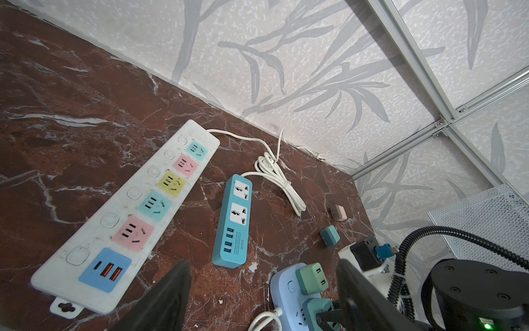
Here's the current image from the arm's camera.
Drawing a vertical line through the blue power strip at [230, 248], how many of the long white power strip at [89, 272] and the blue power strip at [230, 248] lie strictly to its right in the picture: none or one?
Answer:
None.
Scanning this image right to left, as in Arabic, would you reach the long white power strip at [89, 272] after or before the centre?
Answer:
After.
